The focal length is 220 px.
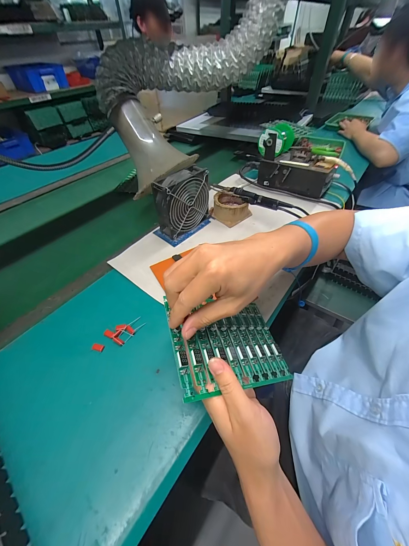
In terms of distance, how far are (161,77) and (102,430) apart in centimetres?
62.2

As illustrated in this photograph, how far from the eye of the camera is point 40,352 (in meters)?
0.315

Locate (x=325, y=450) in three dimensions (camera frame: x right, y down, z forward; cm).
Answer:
(15.7, 22.9, 28.0)

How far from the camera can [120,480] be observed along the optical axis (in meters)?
0.228

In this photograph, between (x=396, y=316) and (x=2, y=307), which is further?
(x=2, y=307)

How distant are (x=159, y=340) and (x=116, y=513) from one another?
180mm

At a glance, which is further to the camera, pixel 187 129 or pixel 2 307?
pixel 187 129

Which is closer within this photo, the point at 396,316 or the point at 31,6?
the point at 396,316

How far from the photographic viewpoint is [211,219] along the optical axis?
534 mm

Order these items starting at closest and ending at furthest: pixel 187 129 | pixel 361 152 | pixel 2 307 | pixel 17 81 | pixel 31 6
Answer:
pixel 2 307 → pixel 361 152 → pixel 187 129 → pixel 31 6 → pixel 17 81

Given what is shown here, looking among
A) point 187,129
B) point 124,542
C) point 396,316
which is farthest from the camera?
point 187,129

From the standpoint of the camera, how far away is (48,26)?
5.078ft

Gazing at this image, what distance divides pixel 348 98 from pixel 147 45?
4.072ft

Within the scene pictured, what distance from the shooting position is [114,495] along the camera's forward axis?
22.1cm

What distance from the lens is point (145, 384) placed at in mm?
290

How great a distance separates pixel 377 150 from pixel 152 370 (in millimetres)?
909

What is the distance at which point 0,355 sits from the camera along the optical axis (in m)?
0.315

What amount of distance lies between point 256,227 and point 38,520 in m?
0.542

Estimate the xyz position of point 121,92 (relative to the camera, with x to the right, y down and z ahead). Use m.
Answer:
(-0.162, -0.352, 0.423)

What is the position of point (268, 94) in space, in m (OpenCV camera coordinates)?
(0.411, -1.147, 1.399)

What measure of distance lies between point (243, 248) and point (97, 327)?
265mm

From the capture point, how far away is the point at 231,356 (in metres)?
0.261

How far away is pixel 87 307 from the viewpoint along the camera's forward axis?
36.6 centimetres
